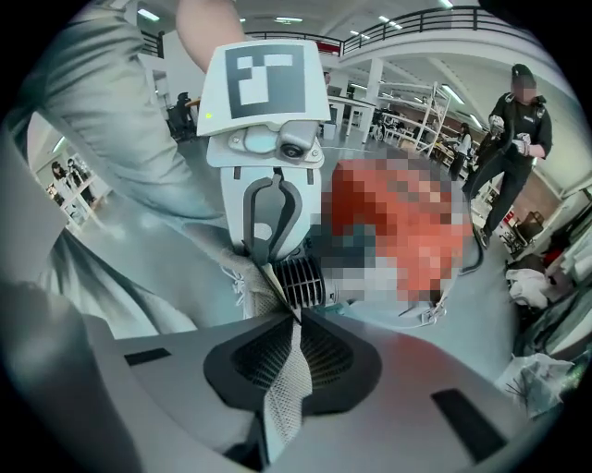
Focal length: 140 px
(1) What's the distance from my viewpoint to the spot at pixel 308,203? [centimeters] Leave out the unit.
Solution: 13.3
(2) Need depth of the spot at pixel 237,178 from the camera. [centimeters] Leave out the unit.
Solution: 11.1
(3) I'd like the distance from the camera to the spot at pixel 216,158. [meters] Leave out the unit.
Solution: 0.099
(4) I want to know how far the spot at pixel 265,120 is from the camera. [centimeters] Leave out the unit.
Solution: 7.1
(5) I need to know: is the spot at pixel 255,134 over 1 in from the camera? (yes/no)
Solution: Yes.
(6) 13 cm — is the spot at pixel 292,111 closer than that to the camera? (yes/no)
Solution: Yes.
